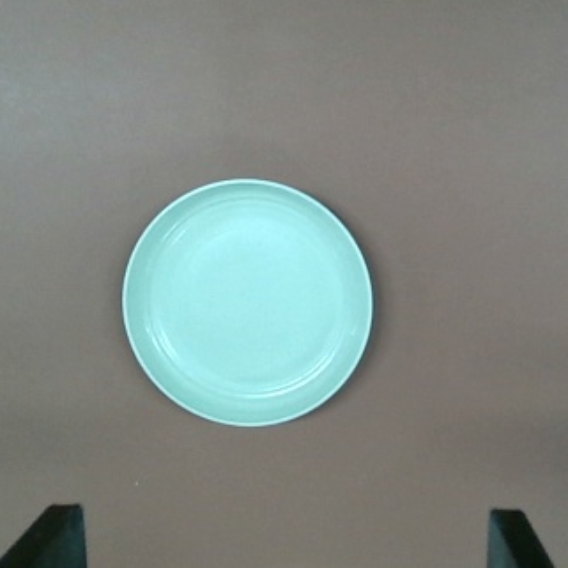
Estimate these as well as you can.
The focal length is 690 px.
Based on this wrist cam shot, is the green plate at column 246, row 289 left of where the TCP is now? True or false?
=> True
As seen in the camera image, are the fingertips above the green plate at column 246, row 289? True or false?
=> False.
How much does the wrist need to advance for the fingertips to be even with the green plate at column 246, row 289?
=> It's 404 mm.
